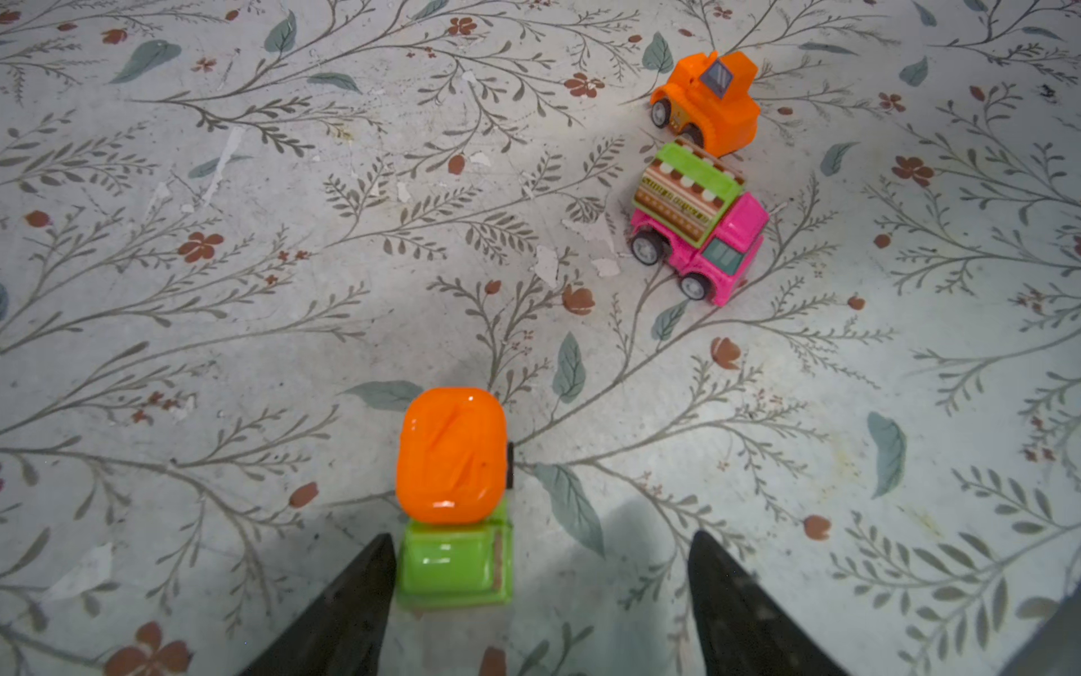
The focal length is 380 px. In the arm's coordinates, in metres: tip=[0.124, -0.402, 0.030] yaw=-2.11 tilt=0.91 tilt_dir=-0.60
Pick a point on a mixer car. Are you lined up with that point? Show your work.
Mixer car: at (452, 497)
Spot straight below the gripper: (533, 553)
Offset right in the picture ≈ -0.020 m
Offset up in the picture ≈ 0.012 m
Picture right, in the arm's axes = (cos(yaw), sin(yaw)) = (cos(-2.11), sin(-2.11)) = (-0.513, -0.858)
Picture up, in the arm's axes = (-sin(yaw), cos(yaw)) = (0.858, -0.513)
Move = offset right × picture right + offset up × picture up = -0.020 × (-0.513, -0.858) + 0.012 × (0.858, -0.513) = (0.021, 0.011) m
Goal = tip + move = (0.124, -0.402) + (0.021, 0.011) = (0.145, -0.391) m
Length of the move = √(0.021² + 0.011²) = 0.024 m
Lined up (within 0.02 m)? 0.024 ≥ 0.02, so no
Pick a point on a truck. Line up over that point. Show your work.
Truck: at (699, 225)
Spot straight below the gripper: (533, 553)
Offset right in the picture ≈ 0.053 m
Offset up in the picture ≈ 0.090 m
Picture right, in the arm's axes = (cos(yaw), sin(yaw)) = (cos(-2.11), sin(-2.11)) = (-0.513, -0.858)
Picture up, in the arm's axes = (-sin(yaw), cos(yaw)) = (0.858, -0.513)
Move = offset right × picture right + offset up × picture up = 0.053 × (-0.513, -0.858) + 0.090 × (0.858, -0.513) = (0.050, -0.092) m
Goal = tip + move = (0.124, -0.402) + (0.050, -0.092) = (0.174, -0.494) m
Length of the move = √(0.050² + (-0.092)²) = 0.105 m
Lined up to begin with (within 0.02 m)? 0.105 ≥ 0.02, so no
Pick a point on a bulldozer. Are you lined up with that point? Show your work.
Bulldozer: at (708, 98)
Spot straight below the gripper: (533, 553)
Offset right in the picture ≈ 0.072 m
Offset up in the picture ≈ 0.158 m
Picture right, in the arm's axes = (cos(yaw), sin(yaw)) = (cos(-2.11), sin(-2.11)) = (-0.513, -0.858)
Picture up, in the arm's axes = (-sin(yaw), cos(yaw)) = (0.858, -0.513)
Move = offset right × picture right + offset up × picture up = 0.072 × (-0.513, -0.858) + 0.158 × (0.858, -0.513) = (0.099, -0.143) m
Goal = tip + move = (0.124, -0.402) + (0.099, -0.143) = (0.223, -0.545) m
Length of the move = √(0.099² + (-0.143)²) = 0.174 m
Lined up (within 0.02 m)? 0.174 ≥ 0.02, so no
